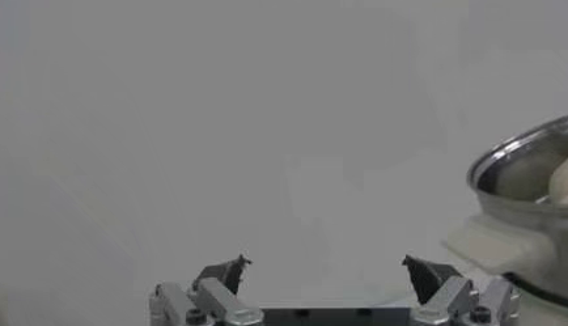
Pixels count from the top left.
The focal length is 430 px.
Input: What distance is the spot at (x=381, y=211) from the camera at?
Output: approx. 64.9cm
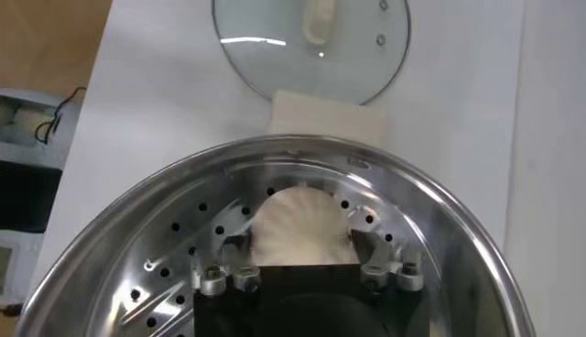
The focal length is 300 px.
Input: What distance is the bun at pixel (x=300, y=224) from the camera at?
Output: approx. 23.1cm
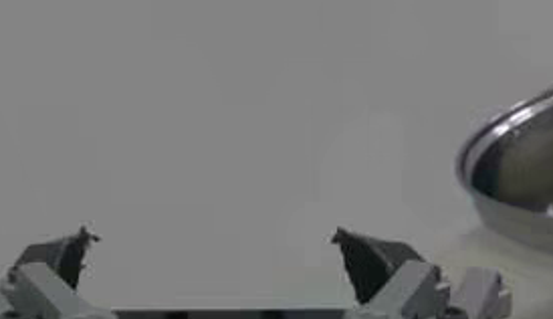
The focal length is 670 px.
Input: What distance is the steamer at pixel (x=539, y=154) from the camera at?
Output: approx. 47.1cm
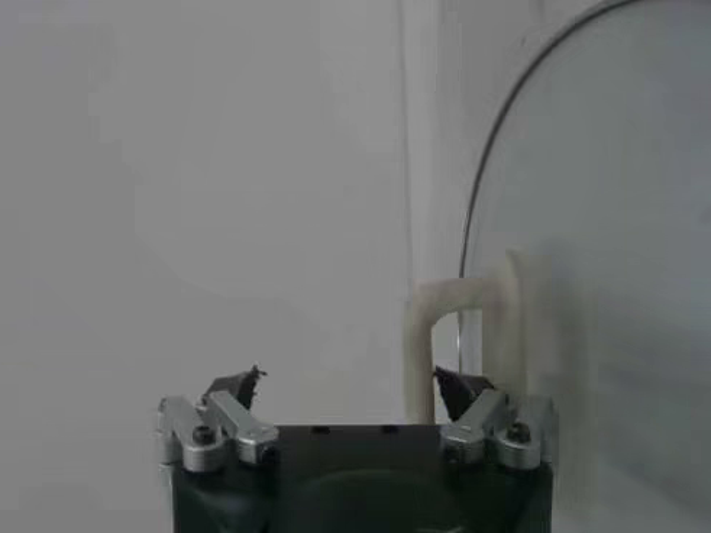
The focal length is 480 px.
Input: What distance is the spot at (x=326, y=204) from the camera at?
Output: approx. 53.3cm
